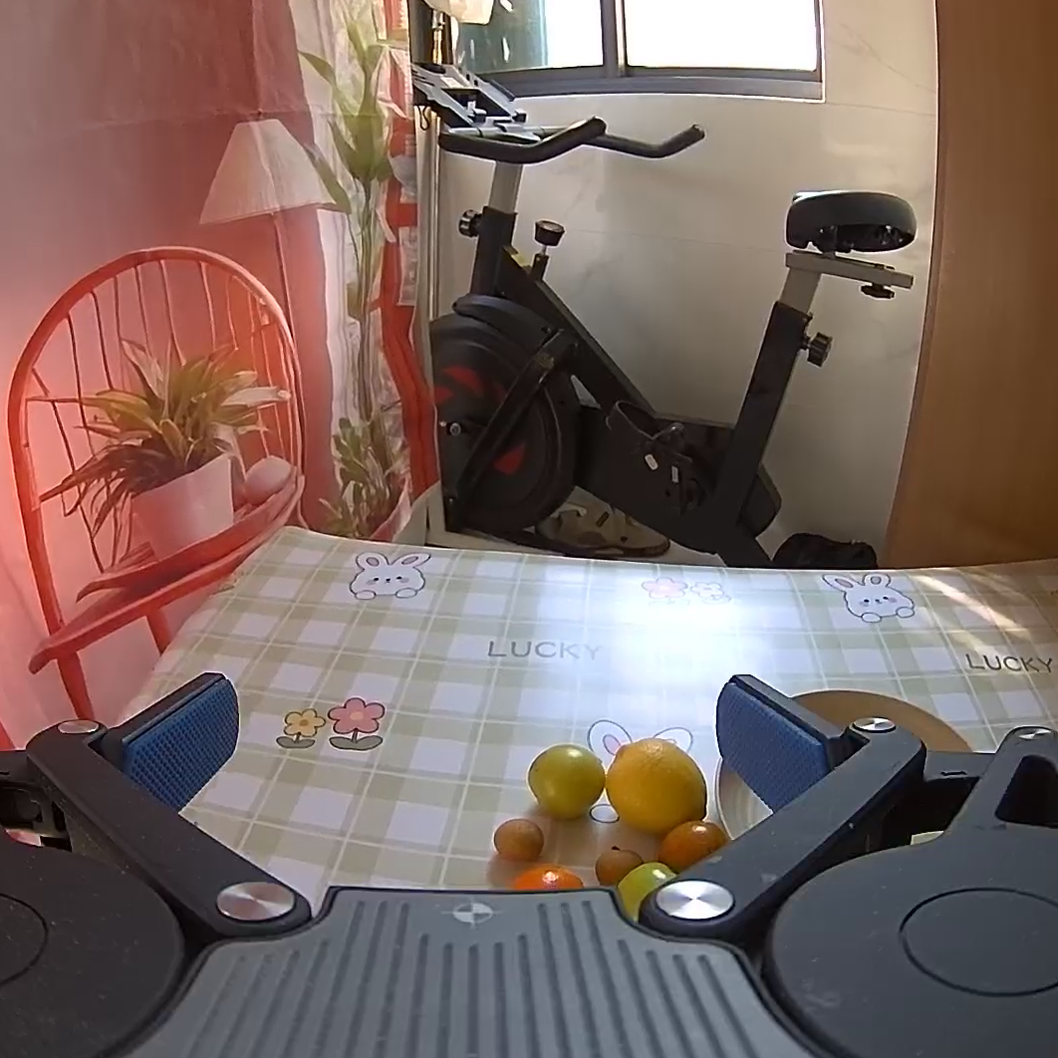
1. Can the hand, opened 10 cm, get around the yellow-green round fruit?
[A] Yes [B] No
A
